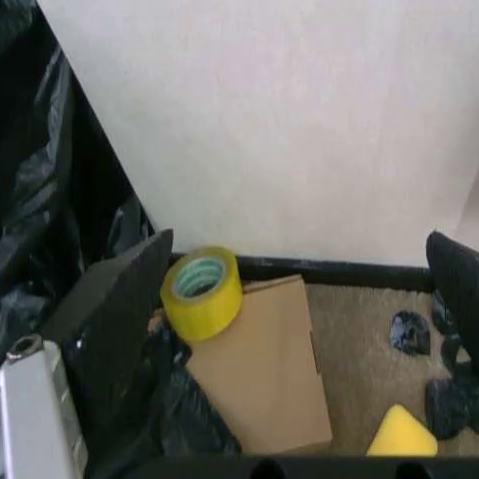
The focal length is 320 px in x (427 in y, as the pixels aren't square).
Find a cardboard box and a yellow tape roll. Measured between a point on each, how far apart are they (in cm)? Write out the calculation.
Cardboard box: pixel (257, 371), depth ≈ 46.1 cm
Yellow tape roll: pixel (202, 284), depth ≈ 50.4 cm
Gap across the image ≈ 12.6 cm
Depth gap = 50.4 − 46.1 = 4.3 cm
Total distance = √(gap across the image² + depth gap²) = √(12.6² + 4.3²) = 13.3 cm
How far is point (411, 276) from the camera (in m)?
0.518
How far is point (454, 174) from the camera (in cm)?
37.3
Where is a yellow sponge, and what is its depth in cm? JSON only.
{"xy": [401, 436], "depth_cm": 42.9}
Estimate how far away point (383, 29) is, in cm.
27.7
